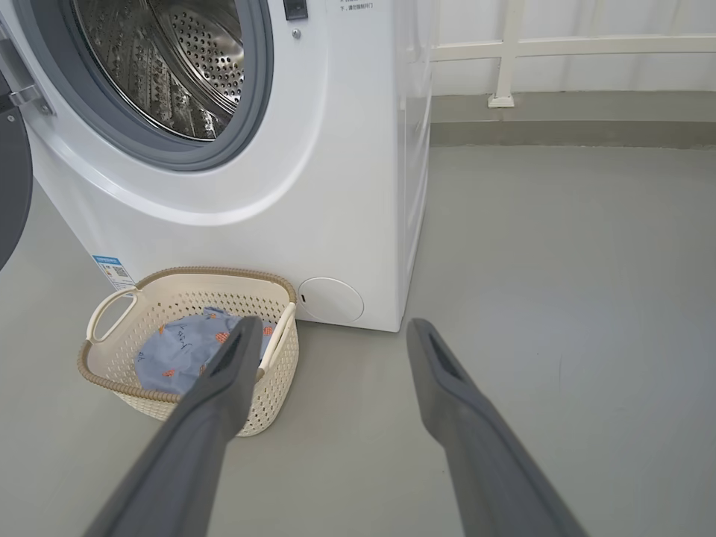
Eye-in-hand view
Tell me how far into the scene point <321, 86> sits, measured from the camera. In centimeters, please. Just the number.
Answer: 35.3
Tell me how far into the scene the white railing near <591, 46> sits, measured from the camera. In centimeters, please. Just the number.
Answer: 95.1
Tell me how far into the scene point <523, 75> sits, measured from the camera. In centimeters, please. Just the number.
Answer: 111.1
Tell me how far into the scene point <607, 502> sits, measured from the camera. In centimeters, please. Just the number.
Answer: 40.2
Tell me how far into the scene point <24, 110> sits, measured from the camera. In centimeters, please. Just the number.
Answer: 43.3
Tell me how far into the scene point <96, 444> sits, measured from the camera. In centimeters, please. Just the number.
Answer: 48.2
